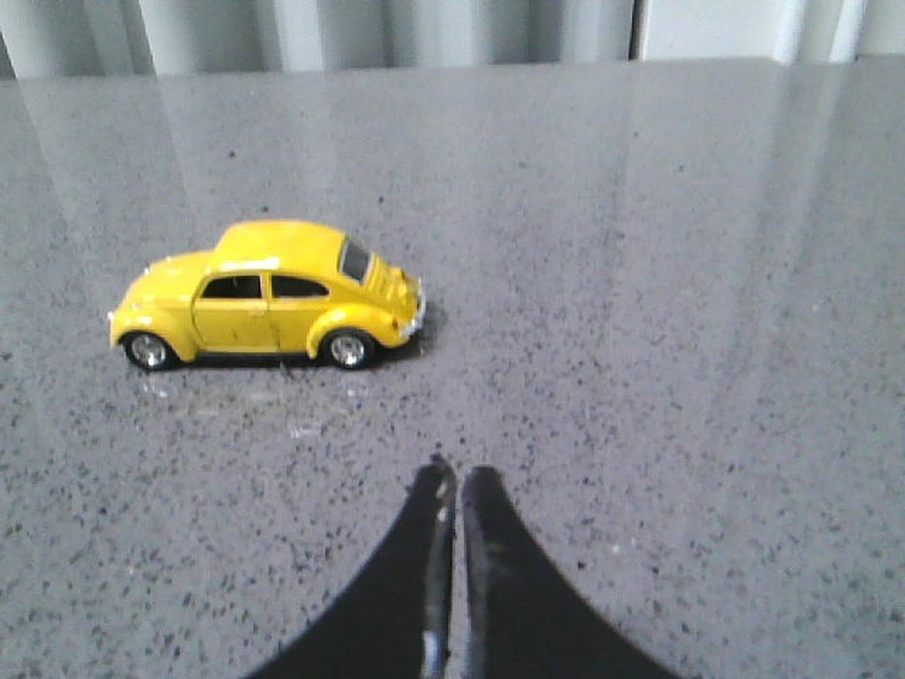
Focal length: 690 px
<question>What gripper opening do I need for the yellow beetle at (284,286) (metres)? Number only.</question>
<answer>0.048</answer>
